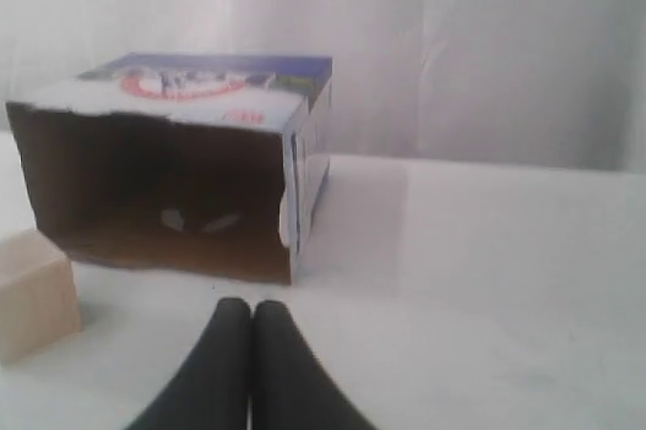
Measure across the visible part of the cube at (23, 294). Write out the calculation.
True size ~ 8.6 cm
Opposite edges: (1, 240), (45, 346)
Size in pixels = sqrt((45 - 1)**2 + (346 - 240)**2) = 115 px
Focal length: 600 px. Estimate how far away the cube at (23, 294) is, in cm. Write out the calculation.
Depth = focal length * true size / size in pixels = 600 * 8.6 / 115 = 44.9 cm
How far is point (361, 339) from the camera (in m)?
0.428
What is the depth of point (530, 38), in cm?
68.4
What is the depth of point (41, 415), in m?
0.380
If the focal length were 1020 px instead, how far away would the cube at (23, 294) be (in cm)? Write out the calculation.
Depth = focal length * true size / size in pixels = 1020 * 8.6 / 115 = 76.3 cm
